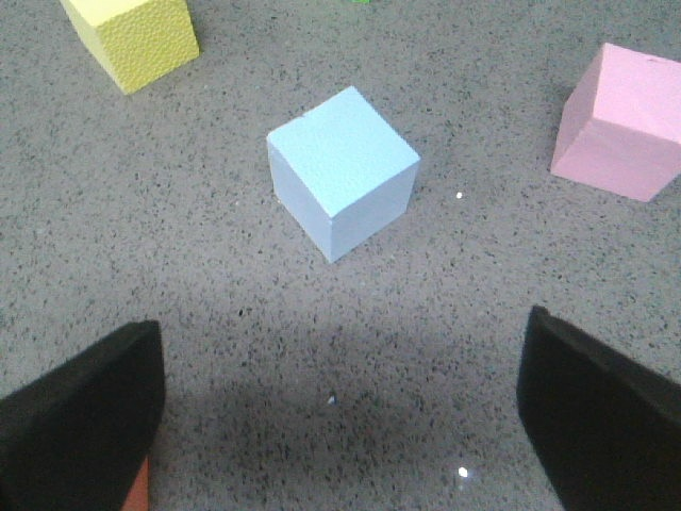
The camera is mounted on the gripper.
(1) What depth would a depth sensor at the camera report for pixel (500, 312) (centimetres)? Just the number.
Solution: 30.1
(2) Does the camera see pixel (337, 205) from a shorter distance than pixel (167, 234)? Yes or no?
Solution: yes
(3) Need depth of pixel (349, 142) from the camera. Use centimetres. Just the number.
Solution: 27.5
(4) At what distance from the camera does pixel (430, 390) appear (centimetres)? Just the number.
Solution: 28.0
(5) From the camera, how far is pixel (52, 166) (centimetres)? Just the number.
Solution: 33.3
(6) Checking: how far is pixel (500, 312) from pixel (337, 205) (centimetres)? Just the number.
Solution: 11.8
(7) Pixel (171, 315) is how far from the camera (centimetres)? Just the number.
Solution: 29.4
